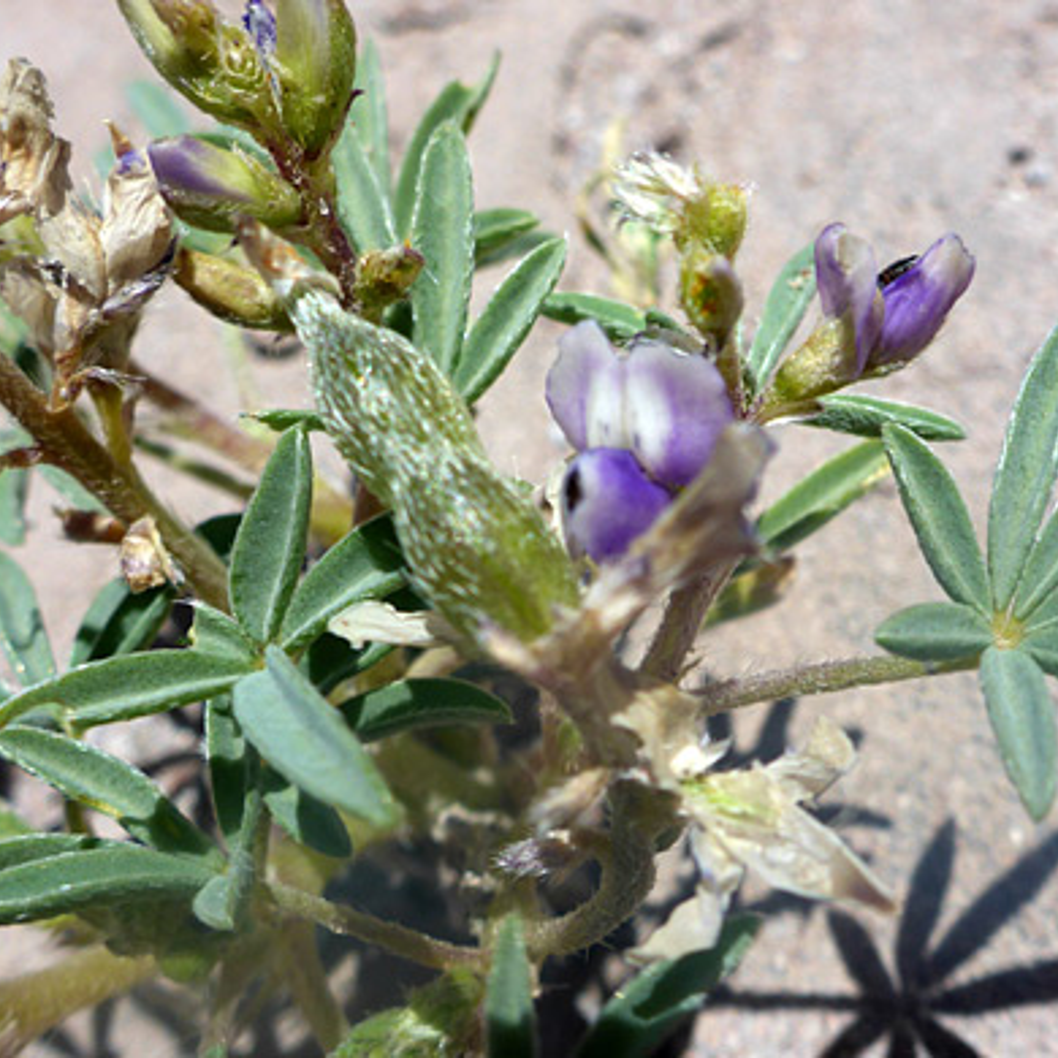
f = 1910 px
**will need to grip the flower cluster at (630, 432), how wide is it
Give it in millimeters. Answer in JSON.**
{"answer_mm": 11}

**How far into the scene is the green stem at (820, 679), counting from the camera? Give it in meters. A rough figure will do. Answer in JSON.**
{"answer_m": 0.10}

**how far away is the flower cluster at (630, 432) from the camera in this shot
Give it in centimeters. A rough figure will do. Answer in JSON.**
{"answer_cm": 9}

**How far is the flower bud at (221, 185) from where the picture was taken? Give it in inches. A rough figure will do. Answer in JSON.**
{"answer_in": 4}

